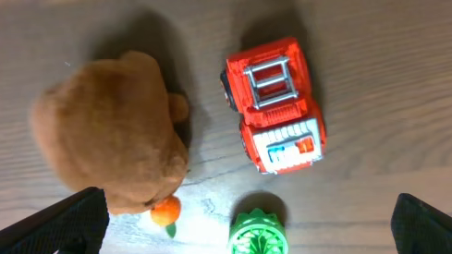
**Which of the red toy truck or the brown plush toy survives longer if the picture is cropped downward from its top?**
The brown plush toy.

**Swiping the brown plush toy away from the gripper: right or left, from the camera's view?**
Left.

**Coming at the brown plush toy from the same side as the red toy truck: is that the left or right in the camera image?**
Right.

